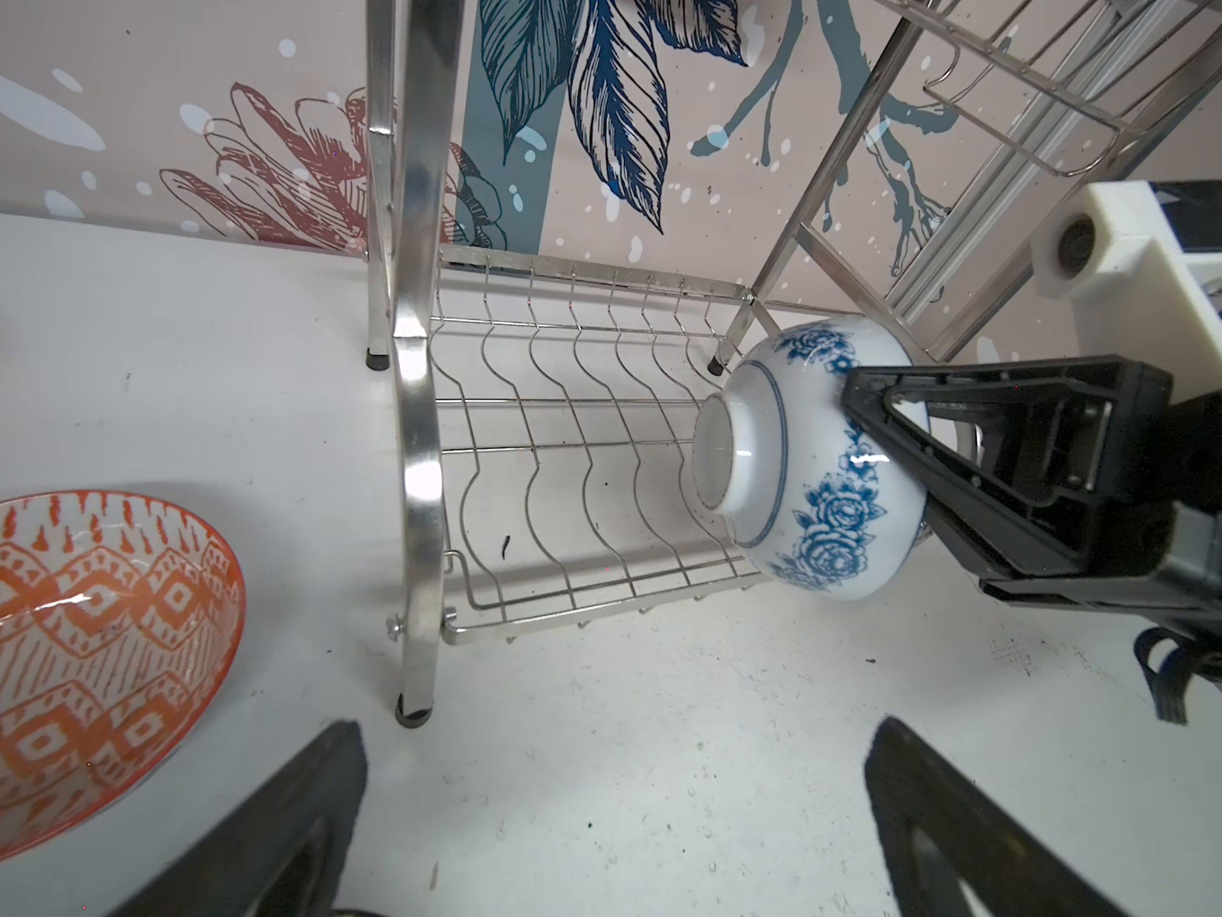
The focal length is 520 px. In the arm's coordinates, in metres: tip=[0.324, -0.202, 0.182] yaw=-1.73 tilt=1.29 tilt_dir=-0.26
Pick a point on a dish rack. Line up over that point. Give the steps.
Dish rack: at (415, 380)
Spot straight below the gripper: (465, 897)
Gap right in the picture ≈ -0.059 m
Gap up in the picture ≈ 0.102 m
Picture right, in the arm's axes = (cos(yaw), sin(yaw)) = (cos(-1.73), sin(-1.73)) = (-0.159, -0.987)
Picture up, in the arm's axes = (-sin(yaw), cos(yaw)) = (0.987, -0.159)
Move = gap right · picture right + gap up · picture up = -0.059 · (-0.159, -0.987) + 0.102 · (0.987, -0.159) = (0.110, 0.042) m
New position = tip + move = (0.324, -0.202) + (0.110, 0.042) = (0.434, -0.160) m
Length of the move = √(0.110² + 0.042²) = 0.118 m
Lined up to begin with (within 0.02 m)? 0.118 ≥ 0.02, so no
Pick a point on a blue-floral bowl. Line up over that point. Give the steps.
Blue-floral bowl: at (810, 476)
Spot straight below the gripper: (465, 897)
Gap right in the picture ≈ 0.079 m
Gap up in the picture ≈ 0.093 m
Picture right, in the arm's axes = (cos(yaw), sin(yaw)) = (cos(-1.73), sin(-1.73)) = (-0.159, -0.987)
Picture up, in the arm's axes = (-sin(yaw), cos(yaw)) = (0.987, -0.159)
Move = gap right · picture right + gap up · picture up = 0.079 · (-0.159, -0.987) + 0.093 · (0.987, -0.159) = (0.079, -0.093) m
New position = tip + move = (0.324, -0.202) + (0.079, -0.093) = (0.403, -0.295) m
Length of the move = √(0.079² + (-0.093)²) = 0.122 m
Lined up to begin with (within 0.02 m)? 0.122 ≥ 0.02, so no
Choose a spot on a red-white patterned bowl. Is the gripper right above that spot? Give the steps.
Red-white patterned bowl: at (40, 627)
Spot straight below the gripper: (465, 897)
Gap right in the picture ≈ -0.182 m
Gap up in the picture ≈ 0.071 m
Picture right, in the arm's axes = (cos(yaw), sin(yaw)) = (cos(-1.73), sin(-1.73)) = (-0.159, -0.987)
Picture up, in the arm's axes = (-sin(yaw), cos(yaw)) = (0.987, -0.159)
Move = gap right · picture right + gap up · picture up = -0.182 · (-0.159, -0.987) + 0.071 · (0.987, -0.159) = (0.099, 0.168) m
New position = tip + move = (0.324, -0.202) + (0.099, 0.168) = (0.423, -0.034) m
Length of the move = √(0.099² + 0.168²) = 0.195 m
Lined up (within 0.02 m)? 0.195 ≥ 0.02, so no
